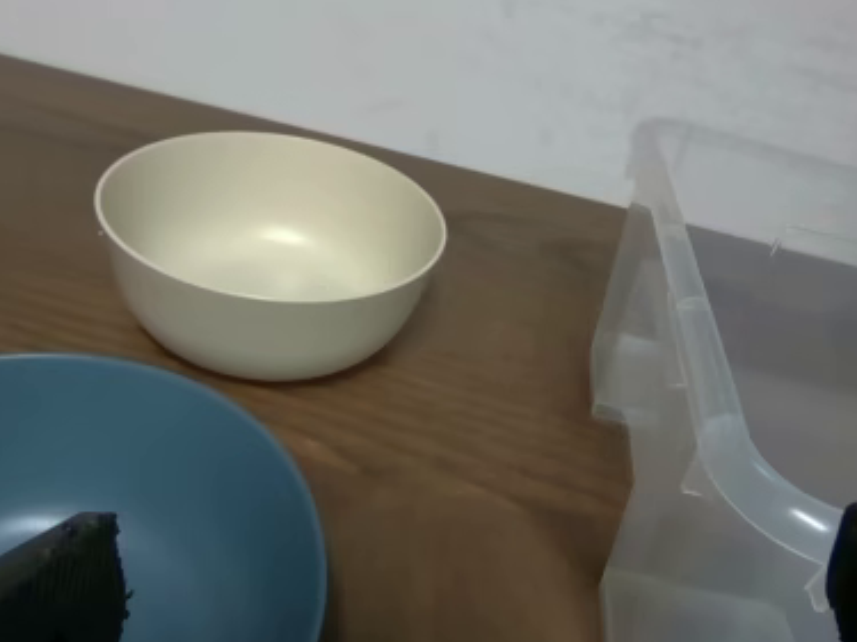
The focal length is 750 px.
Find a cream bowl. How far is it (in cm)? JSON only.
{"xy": [277, 238], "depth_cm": 44.7}
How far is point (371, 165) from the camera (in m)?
0.429
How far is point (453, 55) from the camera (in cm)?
58.3
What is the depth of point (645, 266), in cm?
28.9
